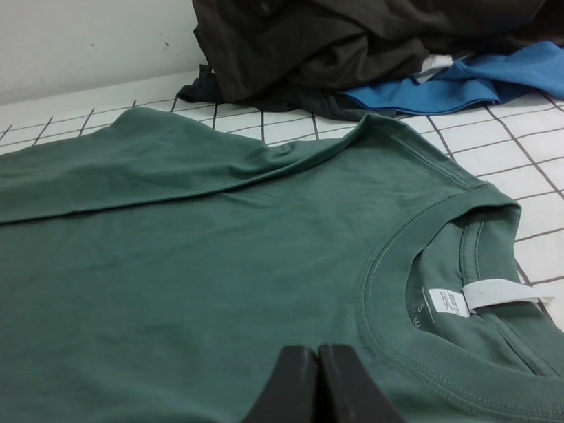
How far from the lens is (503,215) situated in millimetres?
385

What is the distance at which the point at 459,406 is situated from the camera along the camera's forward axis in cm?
27.3

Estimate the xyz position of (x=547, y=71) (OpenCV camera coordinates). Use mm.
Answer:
(219, -116, 515)

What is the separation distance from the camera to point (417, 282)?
0.351 meters

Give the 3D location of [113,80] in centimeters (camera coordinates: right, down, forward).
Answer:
(-21.5, -16.7, 80.8)

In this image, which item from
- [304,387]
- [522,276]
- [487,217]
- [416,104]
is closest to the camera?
[304,387]

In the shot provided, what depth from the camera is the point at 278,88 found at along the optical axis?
2.008 feet

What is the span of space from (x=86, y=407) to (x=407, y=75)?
40.2 cm

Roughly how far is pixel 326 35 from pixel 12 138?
36.4 cm

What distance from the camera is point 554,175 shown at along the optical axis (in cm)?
41.9

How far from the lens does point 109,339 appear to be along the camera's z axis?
0.365 meters

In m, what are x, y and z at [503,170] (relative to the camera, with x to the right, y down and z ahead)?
(0.156, -0.029, 0.437)

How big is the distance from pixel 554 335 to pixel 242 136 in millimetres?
316

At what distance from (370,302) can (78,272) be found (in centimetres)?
21.0

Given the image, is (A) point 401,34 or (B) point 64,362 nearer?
(B) point 64,362

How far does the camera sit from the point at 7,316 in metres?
0.407

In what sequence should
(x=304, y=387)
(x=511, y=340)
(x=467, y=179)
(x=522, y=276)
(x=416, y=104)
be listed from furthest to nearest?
1. (x=416, y=104)
2. (x=467, y=179)
3. (x=522, y=276)
4. (x=511, y=340)
5. (x=304, y=387)

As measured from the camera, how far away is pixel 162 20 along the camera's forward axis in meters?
0.765

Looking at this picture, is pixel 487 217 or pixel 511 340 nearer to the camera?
pixel 511 340

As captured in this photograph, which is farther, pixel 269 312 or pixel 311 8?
pixel 311 8

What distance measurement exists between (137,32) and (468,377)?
2.065ft

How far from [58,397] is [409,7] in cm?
43.4

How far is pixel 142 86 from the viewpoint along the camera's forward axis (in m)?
0.760
